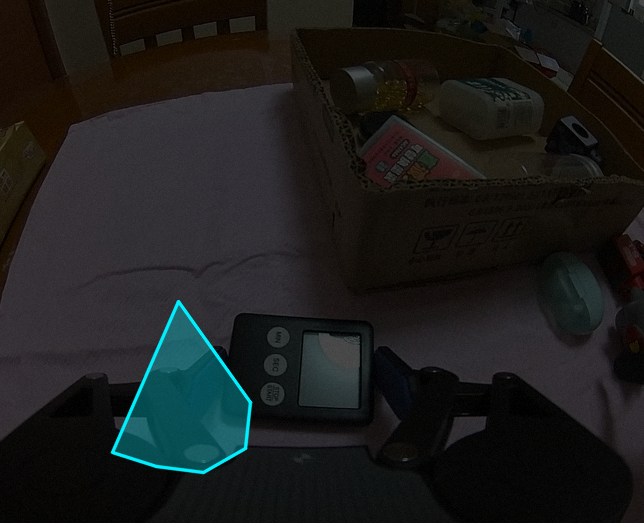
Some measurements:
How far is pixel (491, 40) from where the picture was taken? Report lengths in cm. That's 238.6 centimeters.
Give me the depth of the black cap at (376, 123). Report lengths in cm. Roughly 23.0 centimeters from the viewpoint.
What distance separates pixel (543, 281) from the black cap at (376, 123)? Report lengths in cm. Somewhere around 16.1 centimeters.
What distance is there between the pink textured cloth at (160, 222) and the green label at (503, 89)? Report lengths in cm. Close to 29.5 centimeters.
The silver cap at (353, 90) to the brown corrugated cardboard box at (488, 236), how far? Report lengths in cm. Close to 15.3 centimeters.
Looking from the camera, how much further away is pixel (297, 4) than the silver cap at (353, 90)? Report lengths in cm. About 132.6 centimeters.
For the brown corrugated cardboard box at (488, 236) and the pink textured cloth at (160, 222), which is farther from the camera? The more distant is the pink textured cloth.
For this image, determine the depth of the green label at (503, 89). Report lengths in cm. 23.7 centimeters or so.
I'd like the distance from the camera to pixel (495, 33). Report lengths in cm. Estimated at 237.7 centimeters.
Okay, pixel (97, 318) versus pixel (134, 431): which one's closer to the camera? Should be pixel (134, 431).
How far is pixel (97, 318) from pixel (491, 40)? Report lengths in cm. Roughly 352.7 centimeters in a straight line.
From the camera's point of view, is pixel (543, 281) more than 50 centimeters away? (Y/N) N
